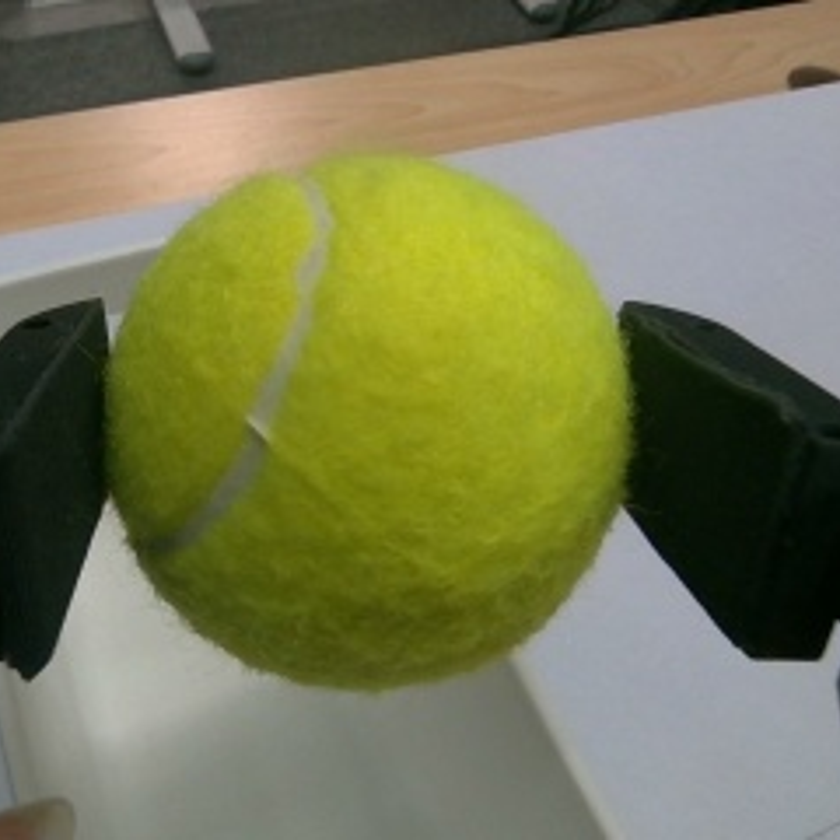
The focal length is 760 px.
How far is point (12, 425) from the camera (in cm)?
7.7
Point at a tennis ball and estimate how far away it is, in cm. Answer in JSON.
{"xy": [369, 393], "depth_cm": 7.9}
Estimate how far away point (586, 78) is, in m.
0.457
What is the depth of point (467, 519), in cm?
8.1
